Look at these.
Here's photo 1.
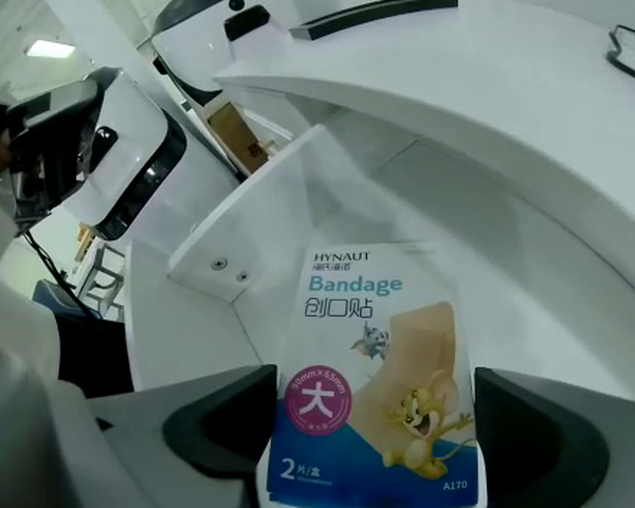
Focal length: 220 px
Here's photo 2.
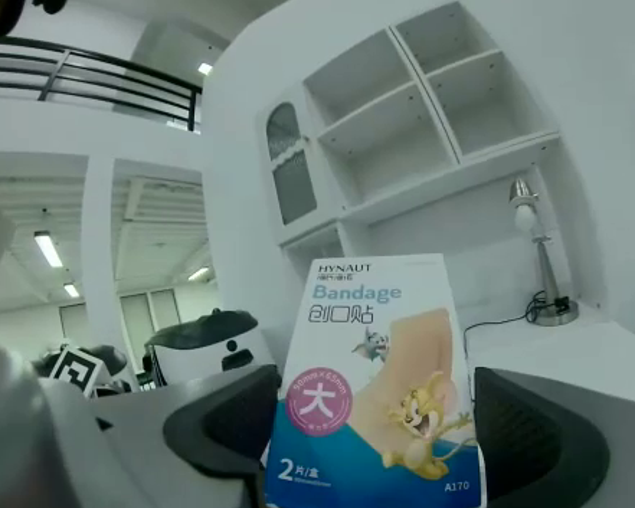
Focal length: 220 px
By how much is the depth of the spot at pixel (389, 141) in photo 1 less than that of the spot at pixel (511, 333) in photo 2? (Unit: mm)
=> 228 millimeters
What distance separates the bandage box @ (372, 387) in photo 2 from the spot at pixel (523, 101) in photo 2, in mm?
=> 783 millimeters
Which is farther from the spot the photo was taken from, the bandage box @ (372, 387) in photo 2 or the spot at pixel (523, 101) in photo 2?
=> the spot at pixel (523, 101) in photo 2
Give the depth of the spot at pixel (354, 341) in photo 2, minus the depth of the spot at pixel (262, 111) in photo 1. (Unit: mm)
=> -192 millimeters
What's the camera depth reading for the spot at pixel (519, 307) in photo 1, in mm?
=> 114 millimeters
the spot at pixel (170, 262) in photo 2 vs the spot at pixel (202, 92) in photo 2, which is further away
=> the spot at pixel (170, 262) in photo 2
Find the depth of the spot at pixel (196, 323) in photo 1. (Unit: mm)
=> 169 millimeters
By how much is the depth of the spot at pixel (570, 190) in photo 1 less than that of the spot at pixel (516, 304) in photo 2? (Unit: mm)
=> 493 millimeters
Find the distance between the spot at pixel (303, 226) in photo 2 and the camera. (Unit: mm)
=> 777 millimeters
